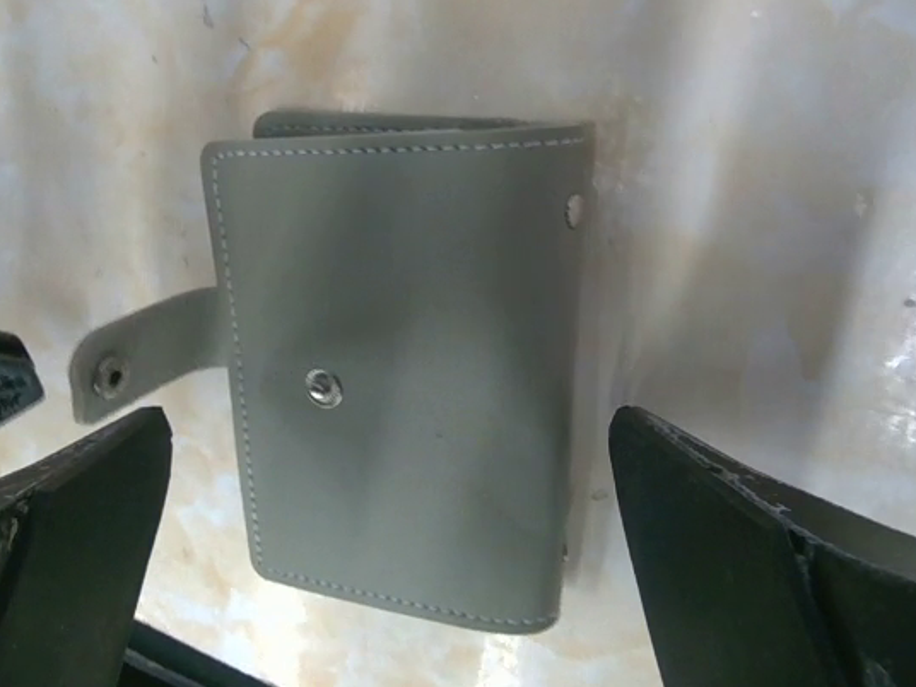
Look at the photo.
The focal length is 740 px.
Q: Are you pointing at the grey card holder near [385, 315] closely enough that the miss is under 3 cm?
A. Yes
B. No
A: A
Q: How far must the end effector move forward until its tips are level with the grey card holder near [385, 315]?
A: 1.5 cm
